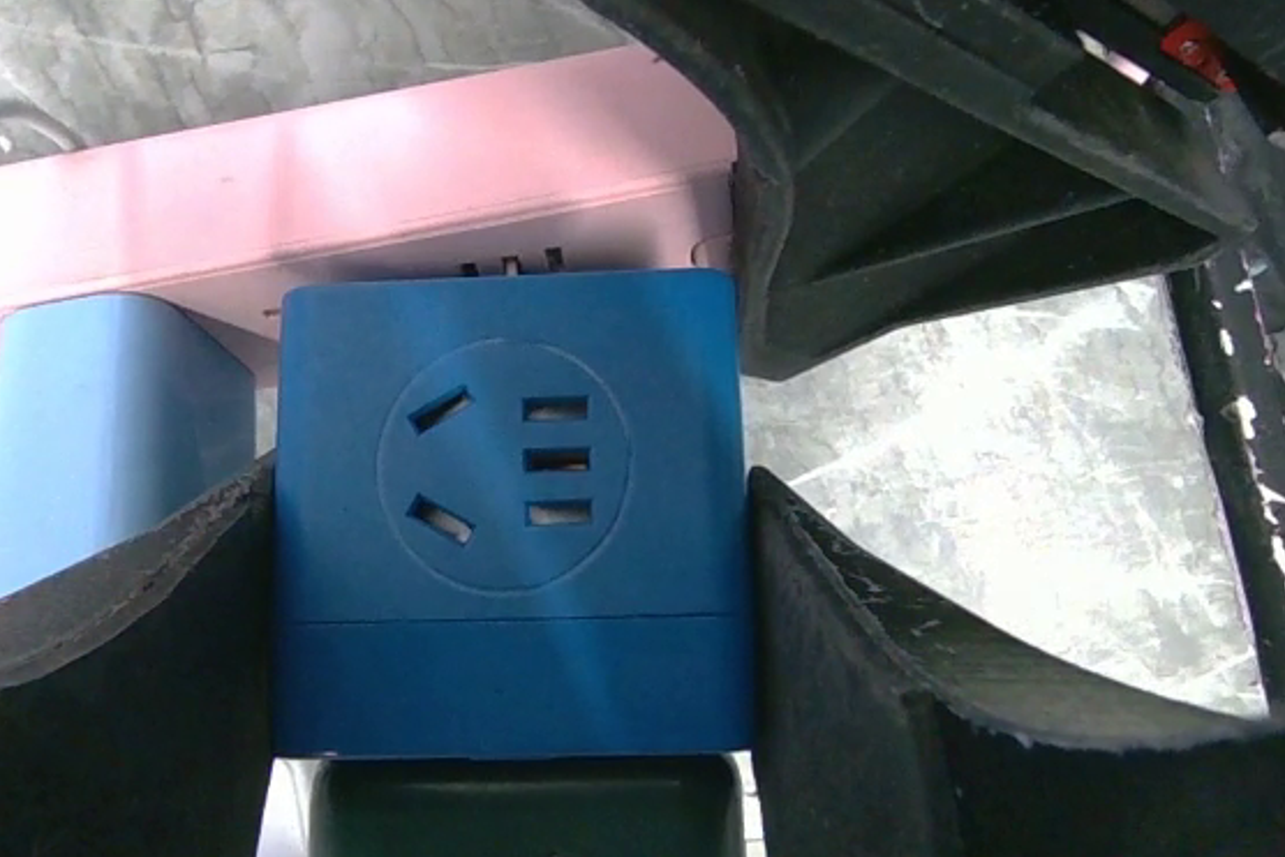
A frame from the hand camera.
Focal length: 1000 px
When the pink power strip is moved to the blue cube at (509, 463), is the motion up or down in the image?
Down
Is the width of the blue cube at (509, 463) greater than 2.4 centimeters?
Yes
